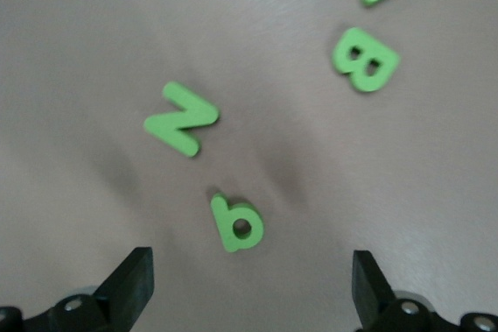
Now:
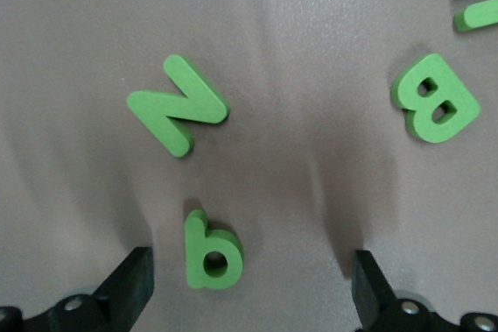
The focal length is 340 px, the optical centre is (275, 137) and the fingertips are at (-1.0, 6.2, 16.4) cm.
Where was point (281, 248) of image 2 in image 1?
[288, 204]
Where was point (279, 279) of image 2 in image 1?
[294, 229]
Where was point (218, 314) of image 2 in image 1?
[255, 270]
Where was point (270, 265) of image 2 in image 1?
[284, 220]
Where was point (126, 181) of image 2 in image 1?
[159, 187]
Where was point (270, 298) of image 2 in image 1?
[291, 245]
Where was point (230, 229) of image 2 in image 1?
[246, 201]
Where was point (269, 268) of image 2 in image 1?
[284, 223]
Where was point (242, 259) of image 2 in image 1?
[262, 220]
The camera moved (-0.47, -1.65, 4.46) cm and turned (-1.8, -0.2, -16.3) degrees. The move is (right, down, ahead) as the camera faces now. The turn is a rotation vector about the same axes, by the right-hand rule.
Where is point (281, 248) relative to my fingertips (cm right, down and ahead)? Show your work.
In image 1: (288, 204)
Lens distortion: small
With the camera's turn undone = (288, 204) rotated by (1.8, 0.2, 16.3) degrees = (271, 194)
Shift in y = 194 - 248 = -54 px
Pixels from centre = 194 - 137 = 57 px
Depth = (focal length * move down - pixels from centre * move ahead) / shift = (340 * (-1.65) - 57 * 4.46) / (-54) = (-561 - 254.22) / (-54) = -815.22 / (-54) = 15.1 cm
Right of the camera = (x - centre x) * depth / focal length = (281 - 275) * 15.1 / 340 = 0.3 cm
Down from the camera = (y - centre y) * depth / focal length = (248 - 137) * 15.1 / 340 = 4.9 cm
Offset = (right, down, depth) - fingertips = (0.3, 4.9, 15.1) - (-1.0, 6.2, 16.4) = (1.3, -1.3, -1.3) cm
Would the fingertips close on that exact spot? maybe
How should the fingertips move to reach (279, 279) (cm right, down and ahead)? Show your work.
In image 1: (294, 229)
Lens distortion: small
With the camera's turn undone = (294, 229) rotated by (1.8, 0.2, 16.3) degrees = (270, 220)
Shift in y = 220 - 279 = -59 px
Pixels from centre = 220 - 137 = 83 px
Depth = (focal length * move down - pixels from centre * move ahead) / shift = (340 * (-1.65) - 83 * 4.46) / (-59) = (-561 - 370.18) / (-59) = -931.18 / (-59) = 15.8 cm
Right of the camera = (x - centre x) * depth / focal length = (279 - 275) * 15.8 / 340 = 0.2 cm
Down from the camera = (y - centre y) * depth / focal length = (279 - 137) * 15.8 / 340 = 6.6 cm
Offset = (right, down, depth) - fingertips = (0.2, 6.6, 15.8) - (-1.0, 6.2, 16.4) = (1.2, 0.4, -0.6) cm
Would the fingertips close on that exact spot? yes
